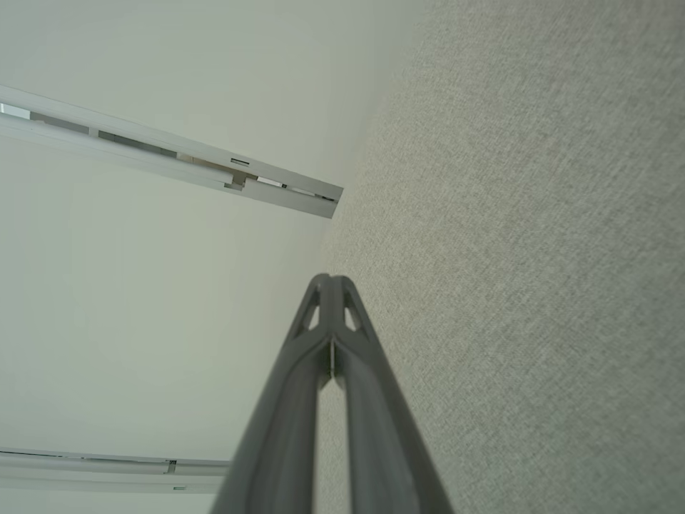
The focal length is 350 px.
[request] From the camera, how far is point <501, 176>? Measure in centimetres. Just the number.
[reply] 18.5
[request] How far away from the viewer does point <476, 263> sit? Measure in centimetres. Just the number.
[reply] 18.7
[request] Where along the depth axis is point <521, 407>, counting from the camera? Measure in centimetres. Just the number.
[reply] 15.0
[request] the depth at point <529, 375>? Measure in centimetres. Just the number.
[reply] 15.0
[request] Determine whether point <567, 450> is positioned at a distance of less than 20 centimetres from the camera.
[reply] Yep
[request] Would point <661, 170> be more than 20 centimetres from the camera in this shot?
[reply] Nope
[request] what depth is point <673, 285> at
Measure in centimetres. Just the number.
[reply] 11.3
